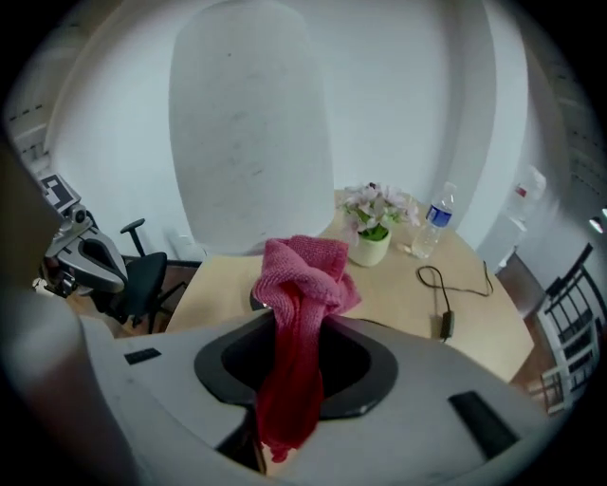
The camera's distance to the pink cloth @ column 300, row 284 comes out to 0.086 m.
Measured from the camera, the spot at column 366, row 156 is 0.683 m away.
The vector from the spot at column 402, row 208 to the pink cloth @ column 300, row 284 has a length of 0.273 m.
